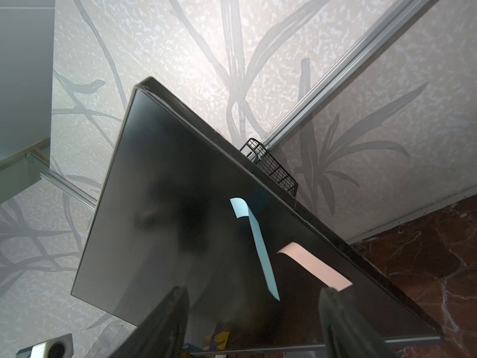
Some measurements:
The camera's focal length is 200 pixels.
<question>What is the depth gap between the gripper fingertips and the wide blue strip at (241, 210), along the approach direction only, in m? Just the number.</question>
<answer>0.07</answer>
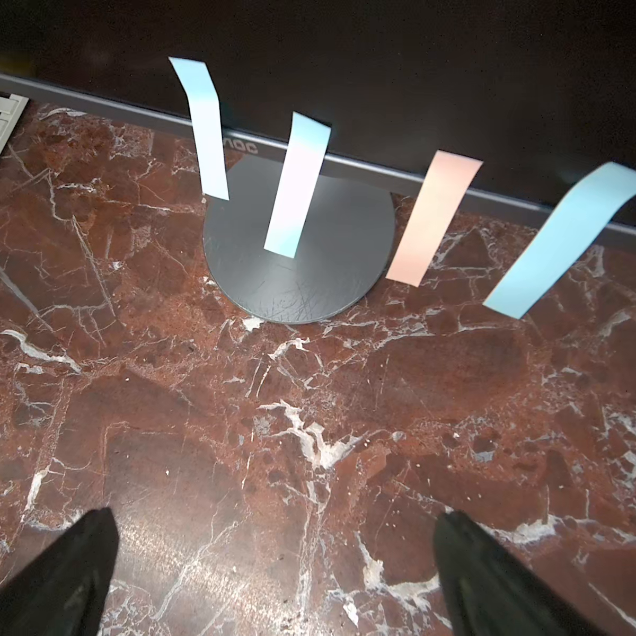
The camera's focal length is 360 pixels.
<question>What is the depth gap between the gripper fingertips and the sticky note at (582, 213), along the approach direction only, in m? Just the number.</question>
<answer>0.09</answer>
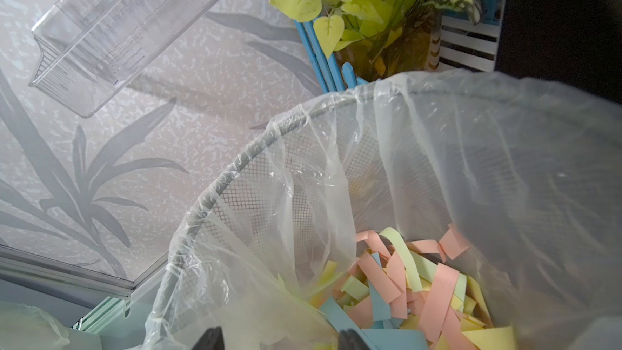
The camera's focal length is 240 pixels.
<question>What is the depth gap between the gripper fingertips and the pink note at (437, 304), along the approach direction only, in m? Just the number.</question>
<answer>0.11</answer>
